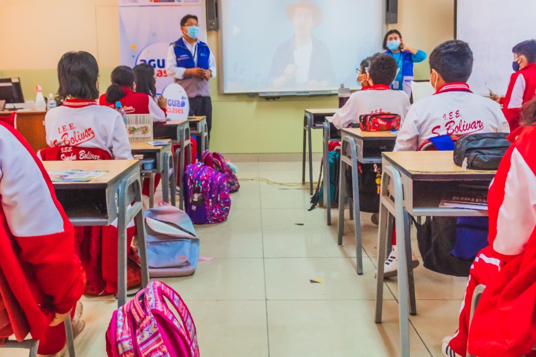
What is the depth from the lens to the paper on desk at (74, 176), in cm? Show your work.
Edges: (47, 172), (108, 172)
Real size across the view ≈ 19.9 cm
Size in the image = 108 − 47 = 61 px
Focal length ≈ 470 px
Depth = focal length × real size / size in the image = 470 × 19.9 / 61 = 153.3 cm
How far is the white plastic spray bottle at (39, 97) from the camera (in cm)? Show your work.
Edges: (39, 85), (39, 111)
Real size across the view ≈ 26.8 cm
Size in the image = 111 − 85 = 26 px
Depth = focal length × real size / size in the image = 470 × 26.8 / 26 = 484.5 cm
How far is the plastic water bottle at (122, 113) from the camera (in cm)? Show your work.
Edges: (116, 101), (126, 122)
Real size across the view ≈ 15.2 cm
Size in the image = √((126 − 116)² + (122 − 101)²) = 23 px
Depth = focal length × real size / size in the image = 470 × 15.2 / 23 = 310.6 cm
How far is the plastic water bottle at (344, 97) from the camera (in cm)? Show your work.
Edges: (341, 83), (341, 107)
Real size across the view ≈ 19.7 cm
Size in the image = 107 − 83 = 24 px
Depth = focal length × real size / size in the image = 470 × 19.7 / 24 = 385.8 cm
